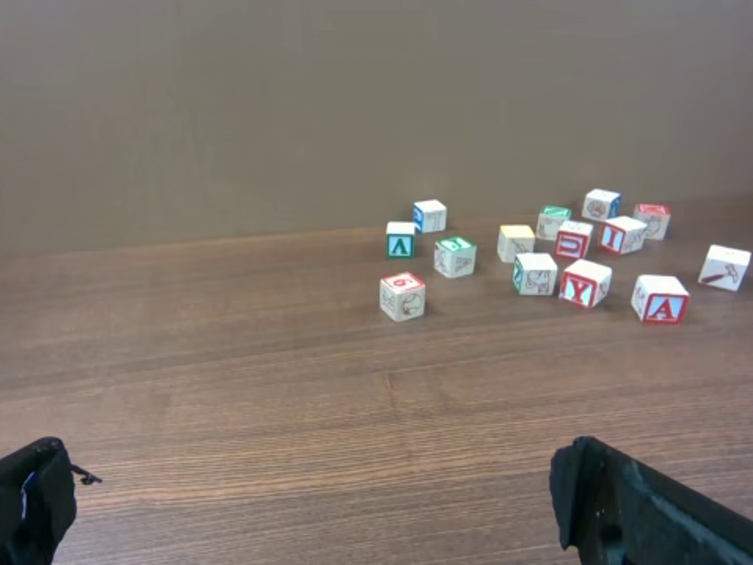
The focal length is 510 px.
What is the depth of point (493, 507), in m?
0.285
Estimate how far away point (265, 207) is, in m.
0.624
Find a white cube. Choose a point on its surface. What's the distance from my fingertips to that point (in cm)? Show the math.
Where the fingertips would meet: at (315, 464), depth ≈ 9.5 cm
White cube: at (722, 273), depth ≈ 46.5 cm
Ahead = object depth − fingertip depth = 46.5 − 9.5 = 37.0 cm
Right of the fingertips ≈ 37.1 cm
Down from the fingertips ≈ -4.3 cm
Straight-line distance = √(ahead² + right² + down²) = √(37.0² + 37.1² + (-4.3)²) = 52.6 cm
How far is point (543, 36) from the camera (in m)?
0.552
